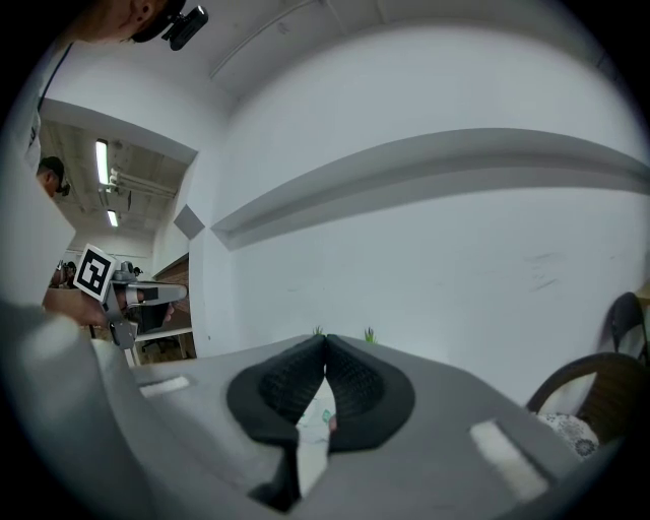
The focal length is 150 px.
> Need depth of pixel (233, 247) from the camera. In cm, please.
About 102.6 centimeters
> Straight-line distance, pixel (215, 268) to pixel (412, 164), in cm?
About 127.7 centimeters
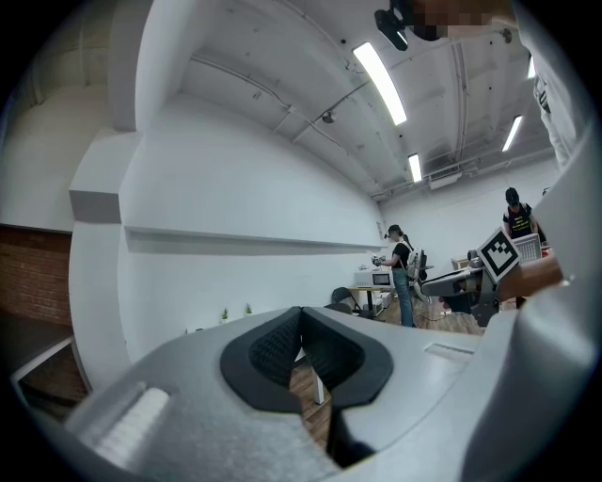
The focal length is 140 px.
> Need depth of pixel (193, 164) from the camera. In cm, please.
About 99.0 centimeters
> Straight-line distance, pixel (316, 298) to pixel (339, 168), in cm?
About 272.8 centimeters
